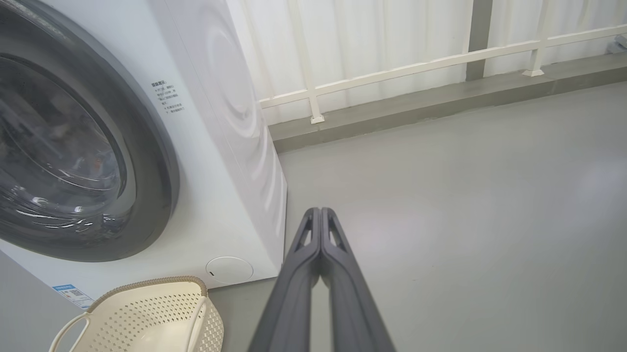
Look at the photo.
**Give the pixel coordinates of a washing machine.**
(x=220, y=147)

